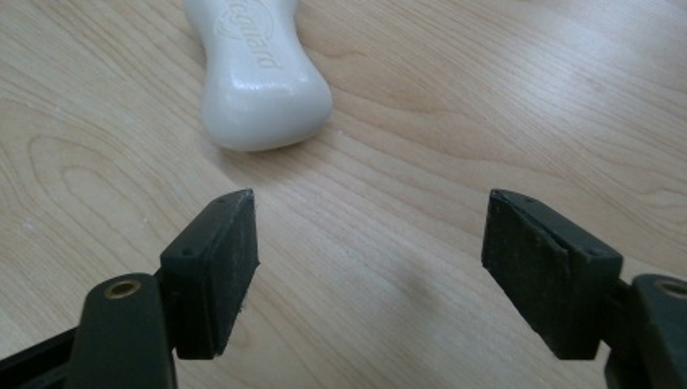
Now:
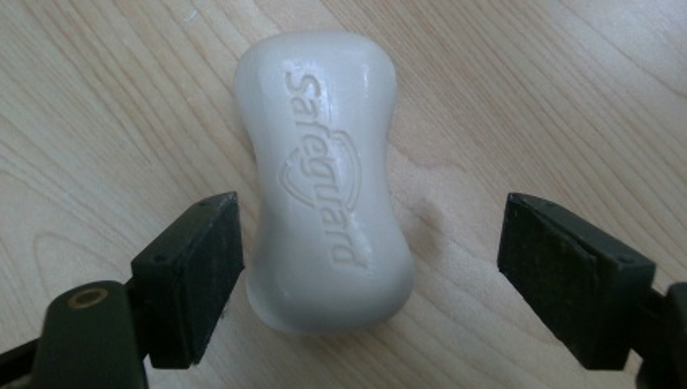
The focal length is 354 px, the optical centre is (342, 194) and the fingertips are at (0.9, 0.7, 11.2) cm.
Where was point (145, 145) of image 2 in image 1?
[121, 70]
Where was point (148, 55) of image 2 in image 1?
[122, 20]
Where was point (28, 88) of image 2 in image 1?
[32, 48]
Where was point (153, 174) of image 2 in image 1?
[127, 87]
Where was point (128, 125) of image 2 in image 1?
[108, 60]
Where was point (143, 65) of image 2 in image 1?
[119, 26]
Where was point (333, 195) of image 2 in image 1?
[254, 32]
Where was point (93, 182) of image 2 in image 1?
[79, 98]
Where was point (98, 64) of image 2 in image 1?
[85, 29]
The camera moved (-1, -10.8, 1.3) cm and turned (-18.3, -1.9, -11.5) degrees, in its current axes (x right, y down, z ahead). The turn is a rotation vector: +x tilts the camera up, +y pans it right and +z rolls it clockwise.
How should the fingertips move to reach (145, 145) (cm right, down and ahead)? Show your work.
Match in image 1: (121, 70)
Lens distortion: small
Corrected for the turn = (121, 70) rotated by (18.3, 1.9, 11.5) degrees = (139, -127)
Parallax in y = -127 - 145 = -272 px
Pixels from centre = -127 - 194 = -321 px
Depth = (focal length · move down - pixels from centre · move ahead) / parallax = (354 · (-10.8) - (-321) · 1.3) / (-272) = (-3823.2 - (-417.3)) / (-272) = -3405.9 / (-272) = 12.5 cm
Right of the camera = (x - centre x) · depth / focal length = (145 - 342) · 12.5 / 354 = -7.0 cm
Down from the camera = (y - centre y) · depth / focal length = (145 - 194) · 12.5 / 354 = -1.7 cm
Offset = (right, down, depth) - fingertips = (-7.0, -1.7, 12.5) - (0.9, 0.7, 11.2) = (-7.9, -2.4, 1.3) cm
Between the fingers? no
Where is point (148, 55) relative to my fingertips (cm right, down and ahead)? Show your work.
Match in image 1: (122, 20)
Lens distortion: small
Corrected for the turn = (122, 20) rotated by (18.3, 1.9, 11.5) degrees = (141, -203)
Parallax in y = -203 - 55 = -258 px
Pixels from centre = -203 - 194 = -397 px
Depth = (focal length · move down - pixels from centre · move ahead) / parallax = (354 · (-10.8) - (-397) · 1.3) / (-258) = (-3823.2 - (-516.1)) / (-258) = -3307.1 / (-258) = 12.8 cm
Right of the camera = (x - centre x) · depth / focal length = (148 - 342) · 12.8 / 354 = -7.0 cm
Down from the camera = (y - centre y) · depth / focal length = (55 - 194) · 12.8 / 354 = -5.0 cm
Offset = (right, down, depth) - fingertips = (-7.0, -5.0, 12.8) - (0.9, 0.7, 11.2) = (-7.9, -5.7, 1.6) cm
Between the fingers? no
